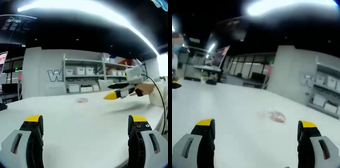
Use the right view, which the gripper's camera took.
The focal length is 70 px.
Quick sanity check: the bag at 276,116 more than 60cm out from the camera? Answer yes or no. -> no
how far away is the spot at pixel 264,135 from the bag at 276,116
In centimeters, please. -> 13.3cm
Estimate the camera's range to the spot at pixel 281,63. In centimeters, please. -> 370.4cm
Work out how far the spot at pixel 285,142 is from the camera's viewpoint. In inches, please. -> 5.8in
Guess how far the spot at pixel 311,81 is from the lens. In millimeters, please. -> 2595mm
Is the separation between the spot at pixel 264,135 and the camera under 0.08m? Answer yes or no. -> no
